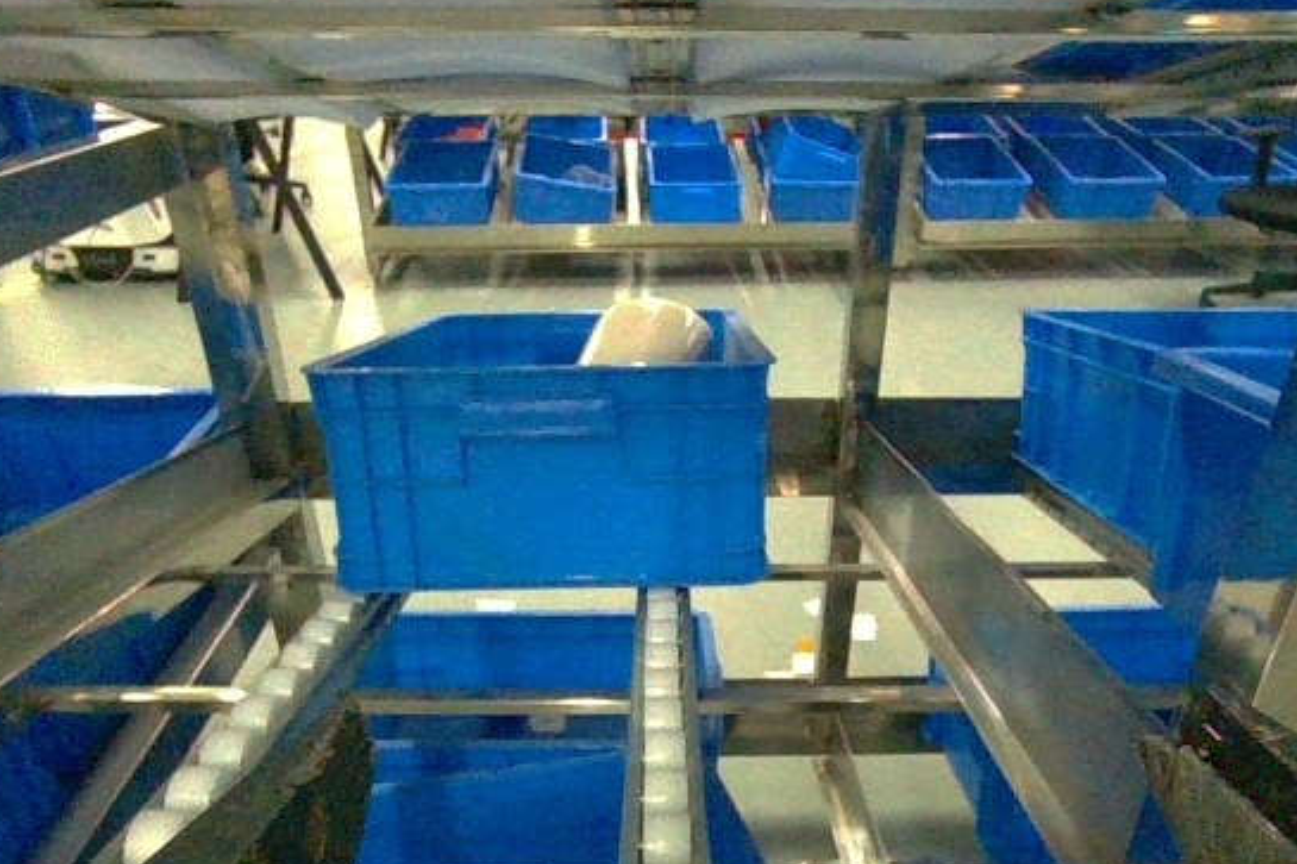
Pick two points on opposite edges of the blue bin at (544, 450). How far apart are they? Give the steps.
Actual span ≈ 29.6 cm
Edges: (329, 455), (764, 445)
Span in pixels = √((764 - 329)² + (455 - 445)²) = 435 px
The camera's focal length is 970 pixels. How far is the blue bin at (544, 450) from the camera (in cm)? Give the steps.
Distance = focal length × actual span / span in pixels = 970 × 29.6 / 435 = 66.0 cm
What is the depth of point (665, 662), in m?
0.603
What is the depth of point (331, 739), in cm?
8.9
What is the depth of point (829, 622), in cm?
121.1
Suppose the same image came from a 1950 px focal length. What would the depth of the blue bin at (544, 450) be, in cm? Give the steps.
Distance = focal length × actual span / span in pixels = 1950 × 29.6 / 435 = 132.7 cm
